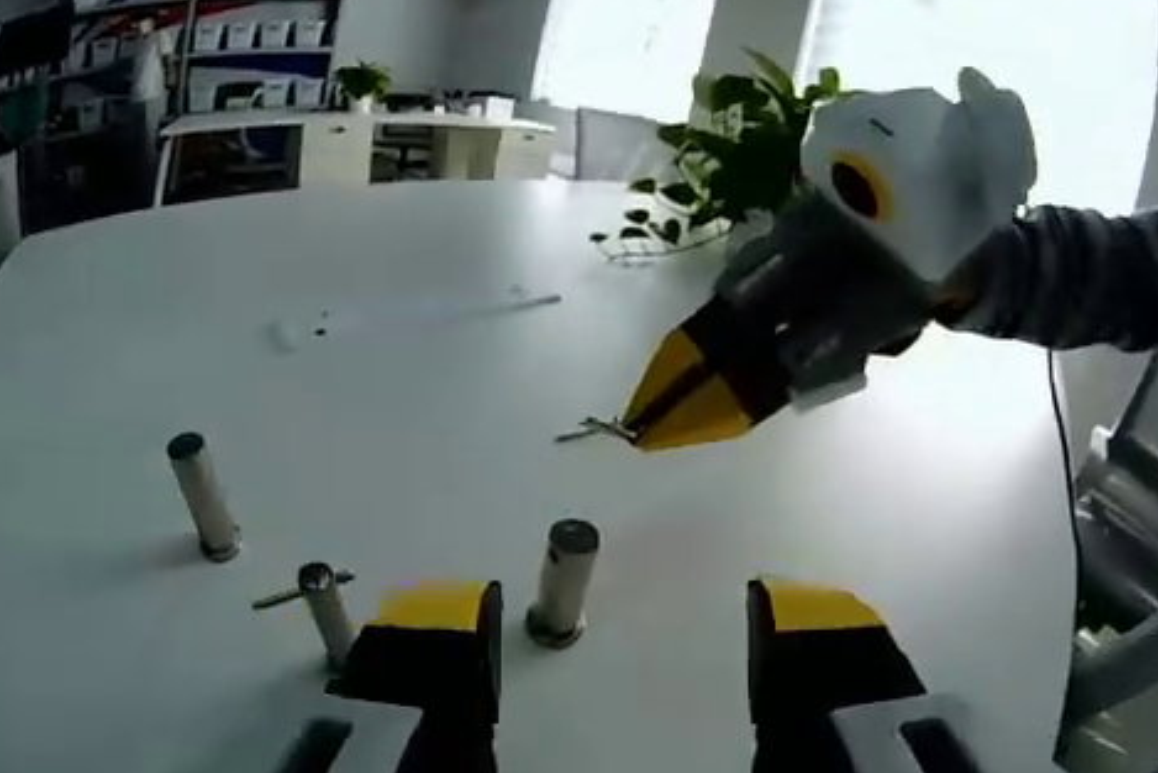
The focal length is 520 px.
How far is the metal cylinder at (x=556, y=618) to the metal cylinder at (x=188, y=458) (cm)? 17.4 centimeters
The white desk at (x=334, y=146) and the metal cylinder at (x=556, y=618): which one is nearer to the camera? The metal cylinder is closest.
